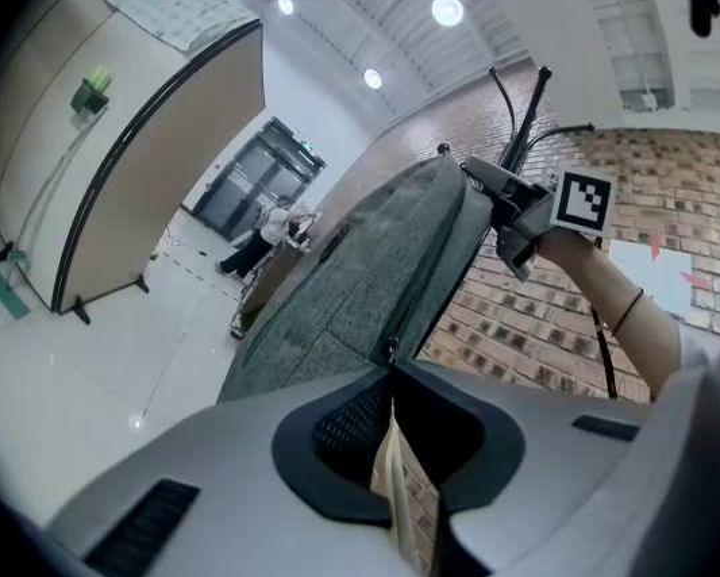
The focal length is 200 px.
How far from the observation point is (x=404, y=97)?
11.112 feet

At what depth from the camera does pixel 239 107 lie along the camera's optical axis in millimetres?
970

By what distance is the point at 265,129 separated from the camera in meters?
3.543

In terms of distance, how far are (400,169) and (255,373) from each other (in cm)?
236.4

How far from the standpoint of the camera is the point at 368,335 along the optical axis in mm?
118

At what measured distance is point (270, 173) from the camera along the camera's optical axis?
13.015ft

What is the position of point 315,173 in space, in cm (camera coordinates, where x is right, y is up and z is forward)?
(-109.4, 261.9, 426.8)

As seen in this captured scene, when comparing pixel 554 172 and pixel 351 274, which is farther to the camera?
pixel 554 172

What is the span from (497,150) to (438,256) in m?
1.471

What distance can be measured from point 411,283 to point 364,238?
0.058 m

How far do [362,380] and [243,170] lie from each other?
5131 millimetres

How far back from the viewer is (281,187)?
4.140 metres

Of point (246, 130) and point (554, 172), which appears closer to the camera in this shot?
point (554, 172)

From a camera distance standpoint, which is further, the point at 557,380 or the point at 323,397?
the point at 557,380

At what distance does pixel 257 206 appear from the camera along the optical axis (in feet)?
13.390

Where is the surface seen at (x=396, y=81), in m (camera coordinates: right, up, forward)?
(0.642, 4.510, 3.102)

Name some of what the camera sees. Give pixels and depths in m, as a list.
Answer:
- metal slider (391,353): 0.121 m
- grey bag (362,266): 0.141 m

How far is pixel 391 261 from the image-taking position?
0.133 metres
